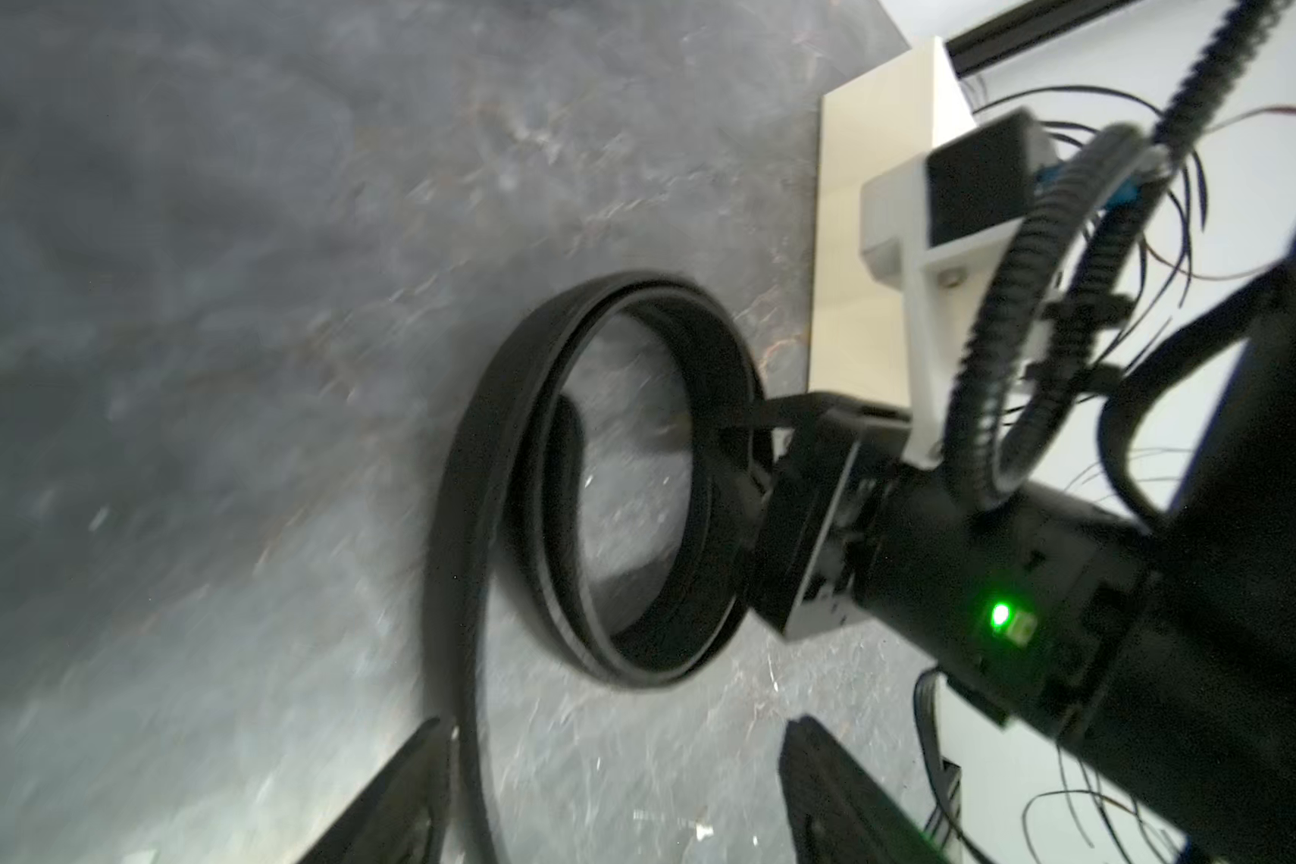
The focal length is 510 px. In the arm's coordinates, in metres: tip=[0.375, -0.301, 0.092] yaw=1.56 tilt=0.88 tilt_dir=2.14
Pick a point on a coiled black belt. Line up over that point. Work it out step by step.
Coiled black belt: at (518, 440)
Spot straight below the gripper: (417, 610)
Gap right in the picture: about 0.024 m
Gap up in the picture: about 0.049 m
Picture right, in the arm's axes = (cos(yaw), sin(yaw)) = (cos(1.56), sin(1.56)) = (0.011, 1.000)
Picture up, in the arm's axes = (-sin(yaw), cos(yaw)) = (-1.000, 0.011)
Move = gap right * picture right + gap up * picture up = 0.024 * (0.011, 1.000) + 0.049 * (-1.000, 0.011) = (-0.049, 0.025) m
Goal = tip + move = (0.375, -0.301) + (-0.049, 0.025) = (0.326, -0.276) m
Length of the move = sqrt((-0.049)^2 + 0.025^2) = 0.055 m
Lined up before the move (within 0.02 m)? 0.055 >= 0.02, so no
